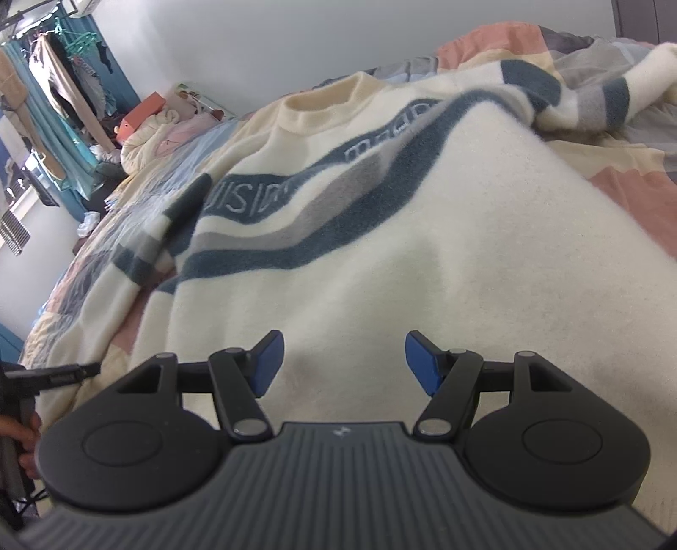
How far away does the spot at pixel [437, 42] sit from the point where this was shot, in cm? 121.8
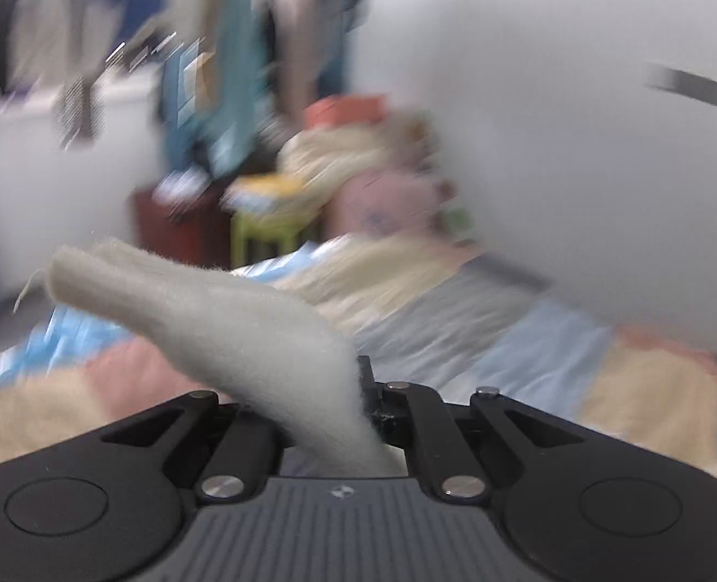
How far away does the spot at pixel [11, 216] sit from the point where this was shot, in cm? 137.7
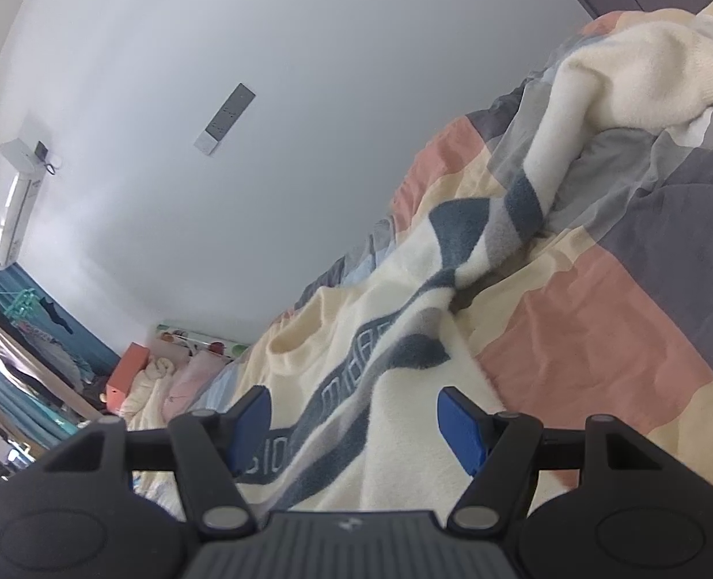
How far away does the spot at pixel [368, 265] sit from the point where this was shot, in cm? 77.8
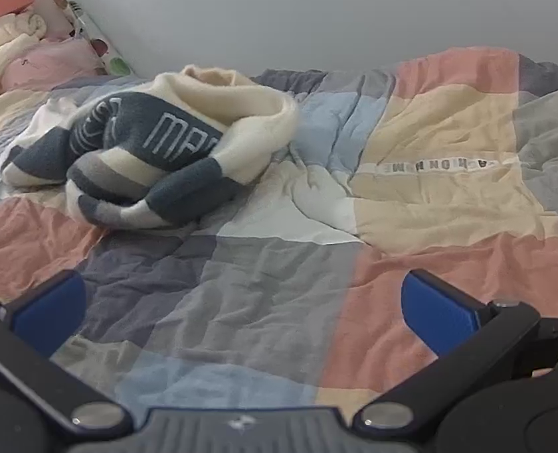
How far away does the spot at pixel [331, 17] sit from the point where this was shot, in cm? 175.7
